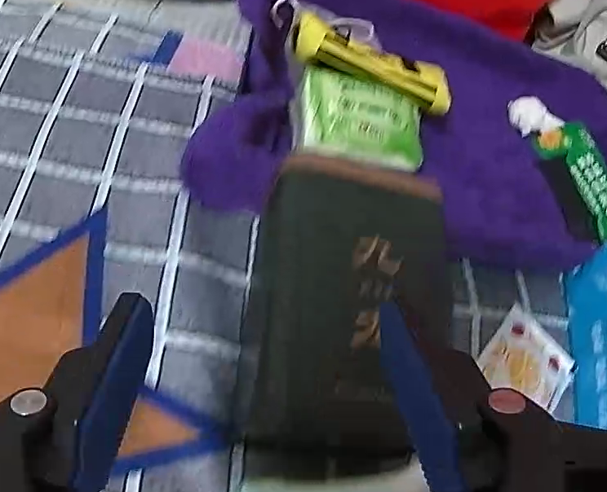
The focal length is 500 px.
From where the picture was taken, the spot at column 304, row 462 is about 16.5 centimeters away.
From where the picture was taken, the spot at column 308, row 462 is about 16.5 centimeters away.
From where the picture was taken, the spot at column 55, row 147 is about 24.4 centimeters away.
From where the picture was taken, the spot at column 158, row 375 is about 20.9 centimeters away.
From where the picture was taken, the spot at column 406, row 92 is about 29.2 centimeters away.
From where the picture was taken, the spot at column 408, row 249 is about 20.6 centimeters away.
